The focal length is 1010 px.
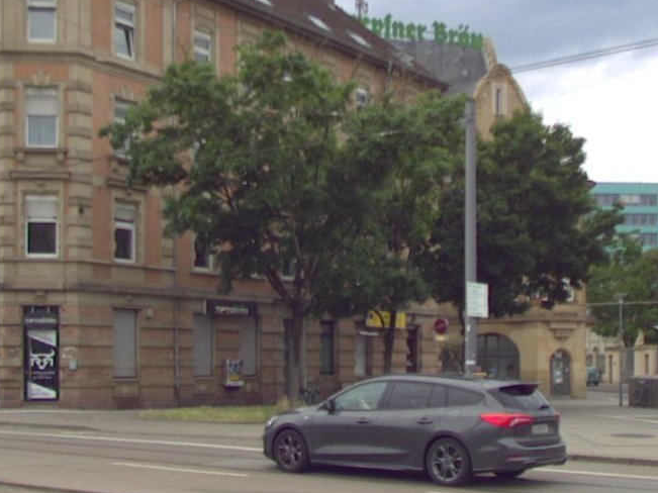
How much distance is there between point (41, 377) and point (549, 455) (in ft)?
79.1

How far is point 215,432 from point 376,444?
456 inches

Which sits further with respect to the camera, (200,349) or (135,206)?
(200,349)

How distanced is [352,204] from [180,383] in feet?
37.2

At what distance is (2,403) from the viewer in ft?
106

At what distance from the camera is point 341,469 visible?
1411 centimetres

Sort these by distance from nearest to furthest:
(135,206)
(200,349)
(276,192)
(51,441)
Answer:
1. (51,441)
2. (276,192)
3. (135,206)
4. (200,349)

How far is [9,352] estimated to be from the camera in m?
32.5

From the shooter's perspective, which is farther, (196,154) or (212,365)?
(212,365)

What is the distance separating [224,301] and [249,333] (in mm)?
2288

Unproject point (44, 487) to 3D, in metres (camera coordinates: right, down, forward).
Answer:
(-3.67, 3.02, 12.61)

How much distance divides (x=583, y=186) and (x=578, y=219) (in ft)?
5.18

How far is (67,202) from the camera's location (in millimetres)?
33359

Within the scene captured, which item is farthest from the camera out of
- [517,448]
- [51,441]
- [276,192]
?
[276,192]

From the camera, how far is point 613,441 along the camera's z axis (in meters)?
12.7

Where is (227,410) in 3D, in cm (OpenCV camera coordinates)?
(-328, 513, 3205)

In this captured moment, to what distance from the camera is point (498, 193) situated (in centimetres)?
3883

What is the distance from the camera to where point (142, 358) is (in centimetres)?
3514

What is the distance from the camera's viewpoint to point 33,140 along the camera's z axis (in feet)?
112

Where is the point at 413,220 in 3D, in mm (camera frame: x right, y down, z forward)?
(3031, -855, 36819)

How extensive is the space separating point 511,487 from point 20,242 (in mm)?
24092

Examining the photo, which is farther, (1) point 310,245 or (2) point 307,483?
(1) point 310,245

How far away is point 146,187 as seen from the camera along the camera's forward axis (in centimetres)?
3106
